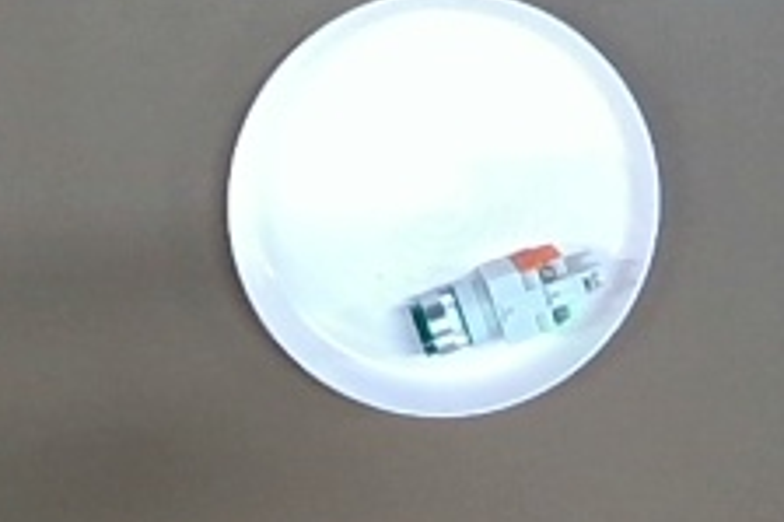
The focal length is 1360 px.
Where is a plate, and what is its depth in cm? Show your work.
Position in the image: (393, 141)
Endpoints: (229, 204), (659, 204)
Size in pixels = 659 - 229 = 430 px
Real size ≈ 18.7 cm
Depth = focal length × real size / size in pixels = 1360 × 18.7 / 430 = 59.1 cm
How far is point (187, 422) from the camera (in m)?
0.61
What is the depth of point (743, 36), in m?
0.59
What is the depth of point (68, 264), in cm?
60.6
